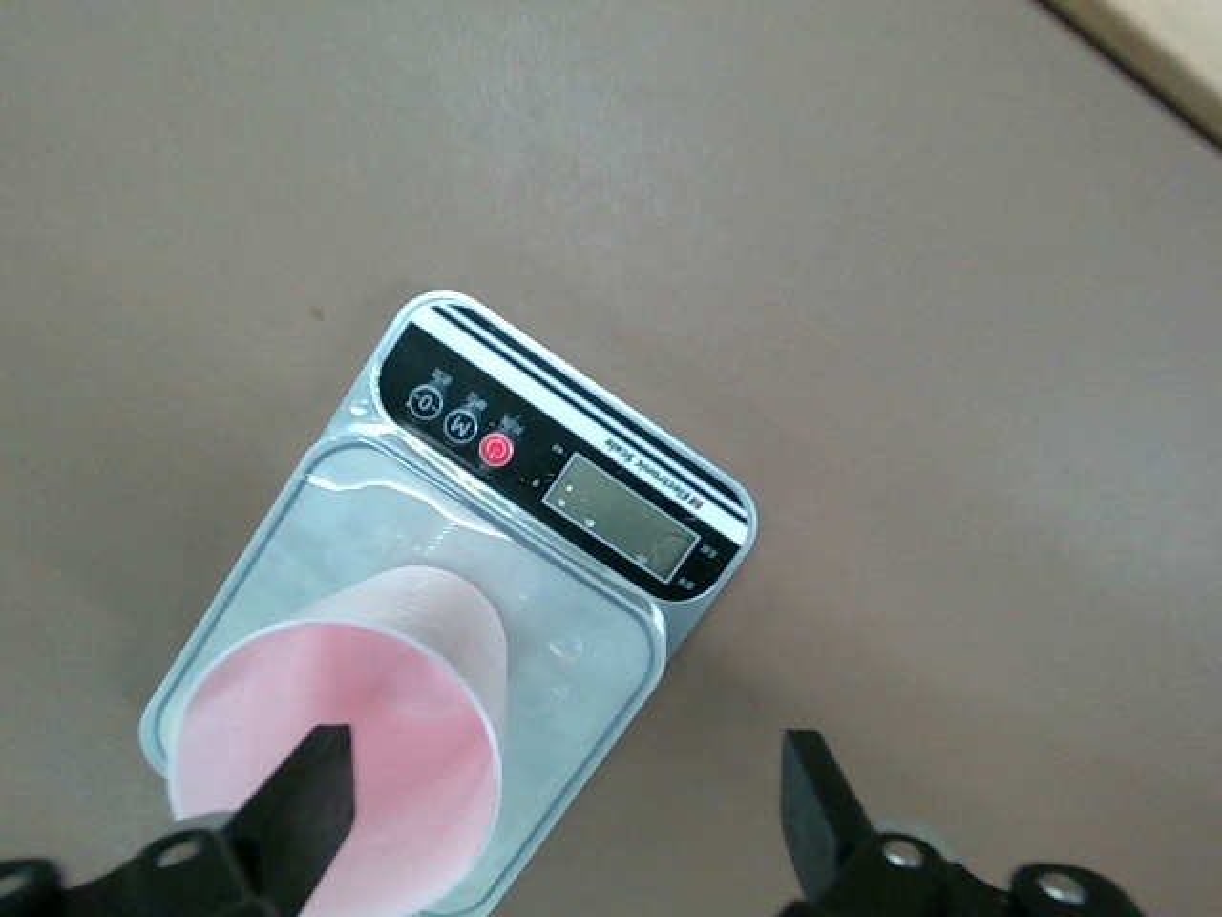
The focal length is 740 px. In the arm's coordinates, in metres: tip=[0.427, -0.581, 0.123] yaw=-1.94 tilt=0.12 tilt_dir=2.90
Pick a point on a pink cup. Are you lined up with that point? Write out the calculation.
Pink cup: at (422, 839)
Where the gripper would land: (583, 590)
Offset right in the image ≈ -0.043 m
Offset up in the image ≈ -0.047 m
Image right, in the arm's axes = (cos(yaw), sin(yaw)) = (cos(-1.94), sin(-1.94)) = (-0.361, -0.933)
Image up, in the arm's axes = (-sin(yaw), cos(yaw)) = (0.933, -0.361)
Move = offset right * image right + offset up * image up = -0.043 * (-0.361, -0.933) + (-0.047) * (0.933, -0.361) = (-0.028, 0.057) m
Target = tip + move = (0.427, -0.581) + (-0.028, 0.057) = (0.399, -0.524) m
Distance to move = sqrt((-0.028)^2 + 0.057^2) = 0.064 m
Lined up (within 0.02 m)? 0.064 >= 0.02, so no
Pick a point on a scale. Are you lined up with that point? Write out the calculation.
Scale: at (472, 459)
Where the gripper would land: (583, 590)
Offset right in the image ≈ -0.039 m
Offset up in the image ≈ 0.044 m
Image right, in the arm's axes = (cos(yaw), sin(yaw)) = (cos(-1.94), sin(-1.94)) = (-0.361, -0.933)
Image up, in the arm's axes = (-sin(yaw), cos(yaw)) = (0.933, -0.361)
Move = offset right * image right + offset up * image up = -0.039 * (-0.361, -0.933) + 0.044 * (0.933, -0.361) = (0.055, 0.021) m
Target = tip + move = (0.427, -0.581) + (0.055, 0.021) = (0.482, -0.560) m
Distance to move = sqrt(0.055^2 + 0.021^2) = 0.059 m
Lined up (within 0.02 m)? 0.059 >= 0.02, so no
